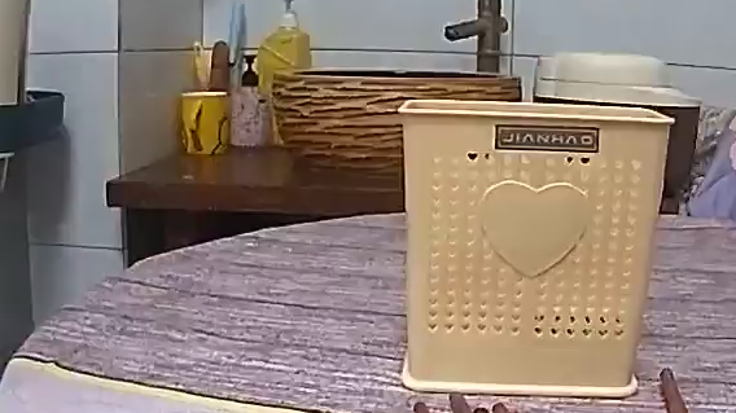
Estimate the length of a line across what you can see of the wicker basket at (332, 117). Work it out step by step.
Real size: about 13.6 cm
Edge pixels: (395, 172), (397, 73)
Size in pixels = sqrt((397 - 395)^2 + (172 - 73)^2) = 99 px
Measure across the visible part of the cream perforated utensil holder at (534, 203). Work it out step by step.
Real size: about 12.9 cm
Edge pixels: (409, 246), (652, 252)
Size in pixels = sqrt((652 - 409)^2 + (252 - 246)^2) = 243 px
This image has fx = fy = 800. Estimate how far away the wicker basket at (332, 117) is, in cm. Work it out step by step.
Distance from the camera = focal length * real size / size in pixels = 800 * 13.6 / 99 = 109.9 cm
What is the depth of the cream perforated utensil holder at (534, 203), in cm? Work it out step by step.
Distance from the camera = focal length * real size / size in pixels = 800 * 12.9 / 243 = 42.5 cm
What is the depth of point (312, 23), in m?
1.471
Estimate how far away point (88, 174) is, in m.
1.144
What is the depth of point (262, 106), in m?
1.363
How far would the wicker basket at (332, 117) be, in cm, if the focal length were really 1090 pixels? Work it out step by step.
Distance from the camera = focal length * real size / size in pixels = 1090 * 13.6 / 99 = 149.7 cm
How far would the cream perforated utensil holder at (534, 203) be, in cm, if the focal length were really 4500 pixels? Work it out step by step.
Distance from the camera = focal length * real size / size in pixels = 4500 * 12.9 / 243 = 238.9 cm
